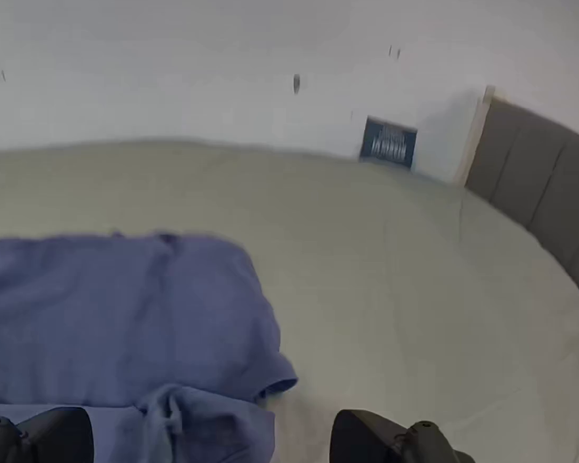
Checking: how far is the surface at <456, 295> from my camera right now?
35.4 centimeters from the camera.
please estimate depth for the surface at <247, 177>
About 56.6 centimeters.
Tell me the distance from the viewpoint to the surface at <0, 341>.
About 15.3 centimeters from the camera.
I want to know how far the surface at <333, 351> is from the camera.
It's roughly 24.6 centimeters from the lens.
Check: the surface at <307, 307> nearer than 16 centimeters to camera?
no
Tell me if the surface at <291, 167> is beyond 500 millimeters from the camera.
yes
